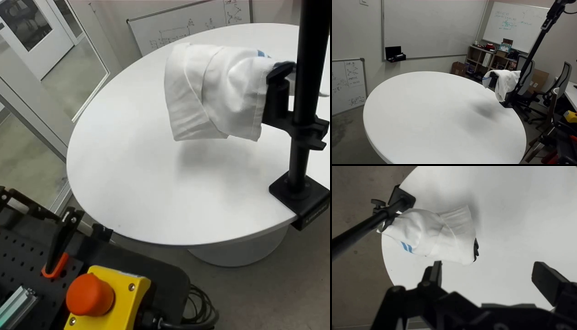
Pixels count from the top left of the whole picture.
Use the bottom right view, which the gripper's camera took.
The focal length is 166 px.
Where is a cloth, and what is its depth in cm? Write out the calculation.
Pixel: (436, 234)
Endpoints: (394, 239), (475, 234)
Span in pixels = sqrt((475 - 394)**2 + (239 - 234)**2) = 81 px
Physical span ~ 20.5 cm
Distance from the camera = focal length * physical span / span in pixels = 166 * 20.5 / 81 = 42.0 cm
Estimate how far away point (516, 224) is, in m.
0.632
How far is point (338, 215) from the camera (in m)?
1.484
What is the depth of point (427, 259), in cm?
74.2
